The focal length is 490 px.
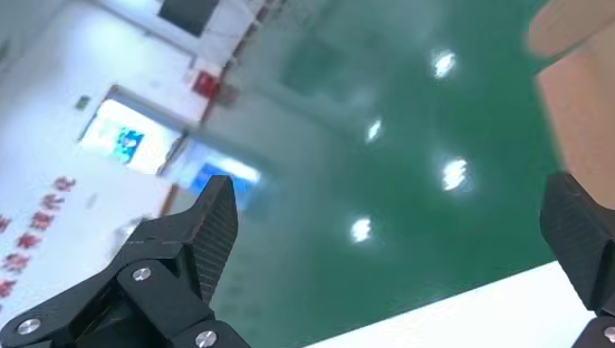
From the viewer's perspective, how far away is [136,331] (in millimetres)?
104

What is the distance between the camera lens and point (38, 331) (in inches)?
3.64

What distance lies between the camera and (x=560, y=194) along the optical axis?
0.129 meters

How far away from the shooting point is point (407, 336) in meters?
0.533

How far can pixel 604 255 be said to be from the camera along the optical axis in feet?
0.350

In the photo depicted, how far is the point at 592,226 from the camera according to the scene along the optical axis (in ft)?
0.366

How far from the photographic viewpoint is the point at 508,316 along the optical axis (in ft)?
1.389

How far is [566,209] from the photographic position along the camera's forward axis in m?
0.125

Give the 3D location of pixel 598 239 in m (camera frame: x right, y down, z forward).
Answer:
(0.069, 0.016, 0.108)

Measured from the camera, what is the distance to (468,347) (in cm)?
45.2
